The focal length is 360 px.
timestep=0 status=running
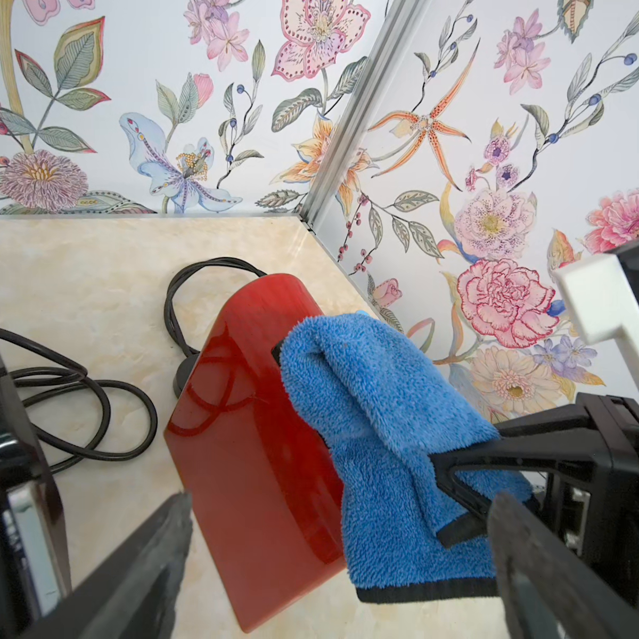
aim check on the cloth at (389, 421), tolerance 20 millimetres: no
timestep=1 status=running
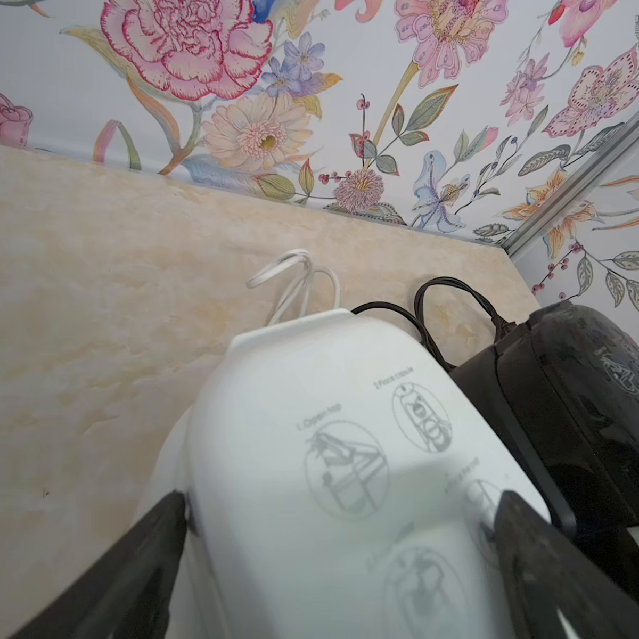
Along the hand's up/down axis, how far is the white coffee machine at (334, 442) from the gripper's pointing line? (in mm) up: 18
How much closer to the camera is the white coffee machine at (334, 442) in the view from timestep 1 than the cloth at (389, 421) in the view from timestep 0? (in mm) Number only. 72
